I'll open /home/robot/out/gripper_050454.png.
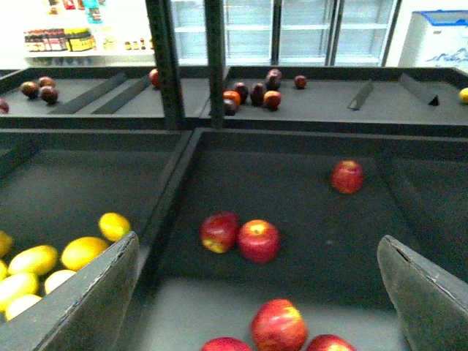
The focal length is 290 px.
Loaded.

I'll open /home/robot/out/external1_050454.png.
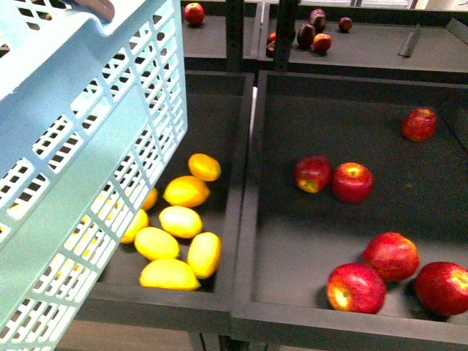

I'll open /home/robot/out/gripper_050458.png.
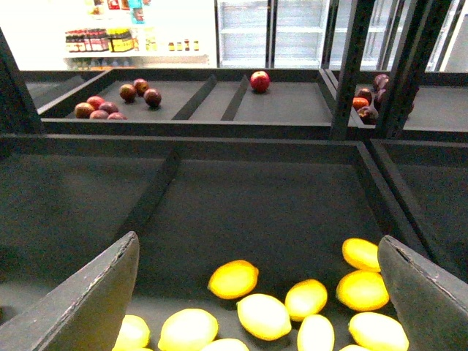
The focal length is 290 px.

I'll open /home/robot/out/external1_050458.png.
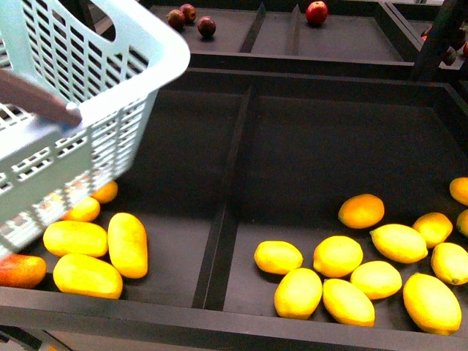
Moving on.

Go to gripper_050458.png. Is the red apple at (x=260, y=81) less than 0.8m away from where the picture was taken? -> No
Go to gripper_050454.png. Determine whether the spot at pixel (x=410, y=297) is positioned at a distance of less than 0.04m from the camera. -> No
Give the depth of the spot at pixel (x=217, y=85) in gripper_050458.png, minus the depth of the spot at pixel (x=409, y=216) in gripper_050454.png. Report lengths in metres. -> 0.940
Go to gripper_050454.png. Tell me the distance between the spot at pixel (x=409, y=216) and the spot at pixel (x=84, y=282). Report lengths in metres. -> 0.772
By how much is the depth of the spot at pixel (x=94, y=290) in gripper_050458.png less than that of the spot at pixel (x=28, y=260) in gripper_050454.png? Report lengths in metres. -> 0.482
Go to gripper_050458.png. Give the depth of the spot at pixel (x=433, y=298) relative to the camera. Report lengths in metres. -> 0.075
